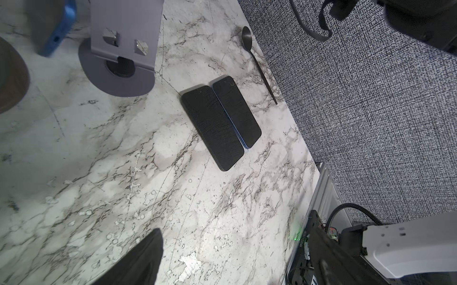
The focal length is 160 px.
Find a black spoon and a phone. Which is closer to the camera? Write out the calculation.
Black spoon: at (246, 37), depth ≈ 41.8 cm
Phone: at (226, 89), depth ≈ 33.3 cm
Compare the depths: 33.3 < 41.8
Answer: phone
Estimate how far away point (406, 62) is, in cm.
37.9
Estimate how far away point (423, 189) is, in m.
0.47
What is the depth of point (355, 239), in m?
0.31
